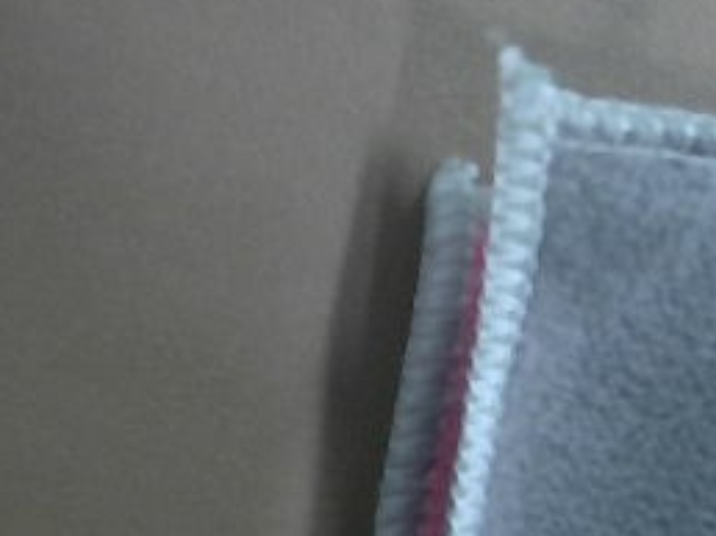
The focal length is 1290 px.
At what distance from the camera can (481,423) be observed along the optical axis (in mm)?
160

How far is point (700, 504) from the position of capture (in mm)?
165

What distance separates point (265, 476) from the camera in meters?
0.159

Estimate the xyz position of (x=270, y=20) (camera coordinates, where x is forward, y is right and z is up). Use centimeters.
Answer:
(15.9, -1.1, 3.0)

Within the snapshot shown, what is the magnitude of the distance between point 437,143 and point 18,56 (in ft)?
0.170

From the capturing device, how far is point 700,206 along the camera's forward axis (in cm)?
16.5

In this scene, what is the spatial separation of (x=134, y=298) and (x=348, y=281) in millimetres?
26

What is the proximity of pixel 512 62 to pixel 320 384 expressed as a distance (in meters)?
0.047

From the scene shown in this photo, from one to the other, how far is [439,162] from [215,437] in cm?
4.4

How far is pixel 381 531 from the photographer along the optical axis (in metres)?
0.161

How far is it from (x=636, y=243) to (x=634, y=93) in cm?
2.0

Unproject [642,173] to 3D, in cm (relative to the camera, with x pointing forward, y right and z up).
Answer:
(16.4, 3.6, 1.2)

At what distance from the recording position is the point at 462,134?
6.43 inches

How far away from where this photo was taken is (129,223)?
6.14 inches

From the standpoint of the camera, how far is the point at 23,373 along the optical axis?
154 mm

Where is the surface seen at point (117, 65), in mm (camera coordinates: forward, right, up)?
(156, -29, 24)

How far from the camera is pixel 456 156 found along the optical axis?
0.535 feet

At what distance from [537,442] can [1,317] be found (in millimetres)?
68
